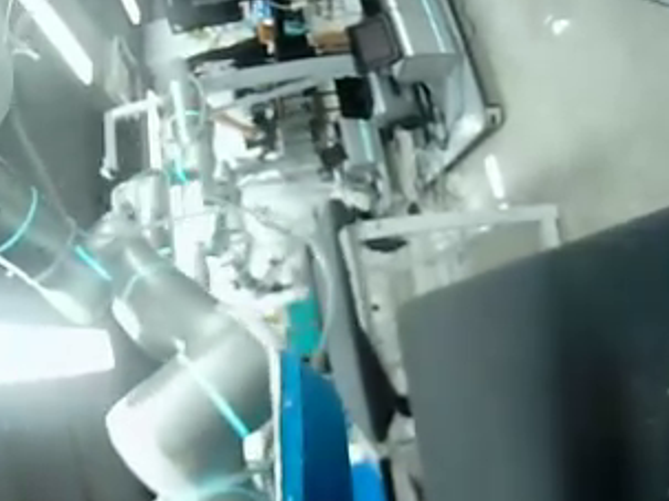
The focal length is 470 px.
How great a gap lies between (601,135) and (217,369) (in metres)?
1.182

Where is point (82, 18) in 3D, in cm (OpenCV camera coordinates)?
(-303.5, -318.8, 478.8)

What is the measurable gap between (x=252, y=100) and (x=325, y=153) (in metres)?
1.507

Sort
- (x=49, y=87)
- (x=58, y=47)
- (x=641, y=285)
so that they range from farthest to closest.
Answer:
(x=49, y=87)
(x=58, y=47)
(x=641, y=285)

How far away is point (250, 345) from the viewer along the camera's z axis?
14.68 inches

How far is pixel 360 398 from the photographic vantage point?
1.308 m

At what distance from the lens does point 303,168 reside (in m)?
4.462

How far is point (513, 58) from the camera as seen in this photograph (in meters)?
1.473

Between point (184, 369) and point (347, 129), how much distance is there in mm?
3053

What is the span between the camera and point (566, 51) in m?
1.170

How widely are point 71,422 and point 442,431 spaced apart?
4.506m

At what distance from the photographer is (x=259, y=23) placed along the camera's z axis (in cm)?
228.7

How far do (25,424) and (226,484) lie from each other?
3868 millimetres

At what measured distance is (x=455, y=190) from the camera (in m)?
2.226

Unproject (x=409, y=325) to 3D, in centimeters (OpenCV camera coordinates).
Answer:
(10.1, 9.9, 61.5)

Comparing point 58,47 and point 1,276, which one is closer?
point 1,276

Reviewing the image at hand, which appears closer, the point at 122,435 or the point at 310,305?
the point at 122,435

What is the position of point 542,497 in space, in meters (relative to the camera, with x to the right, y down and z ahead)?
(0.150, 0.166, 0.272)

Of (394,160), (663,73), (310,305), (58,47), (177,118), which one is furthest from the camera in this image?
(58,47)

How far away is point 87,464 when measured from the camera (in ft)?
12.807

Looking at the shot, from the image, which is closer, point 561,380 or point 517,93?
point 561,380

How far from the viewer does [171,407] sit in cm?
33.9

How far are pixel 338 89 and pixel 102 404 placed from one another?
4.308m
